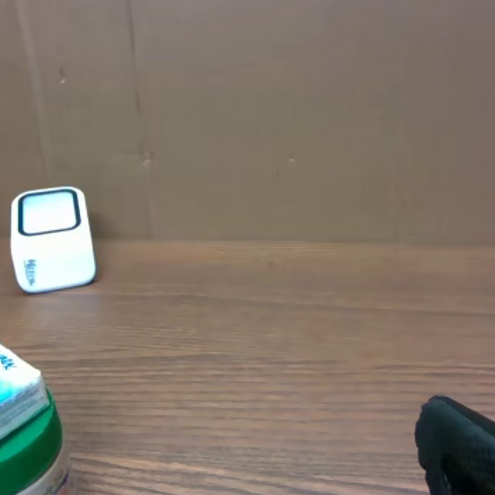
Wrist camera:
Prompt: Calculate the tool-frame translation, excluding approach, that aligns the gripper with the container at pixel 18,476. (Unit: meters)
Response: left 0.090m; down 0.122m

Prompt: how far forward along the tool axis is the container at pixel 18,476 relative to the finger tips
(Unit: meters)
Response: 0.083m

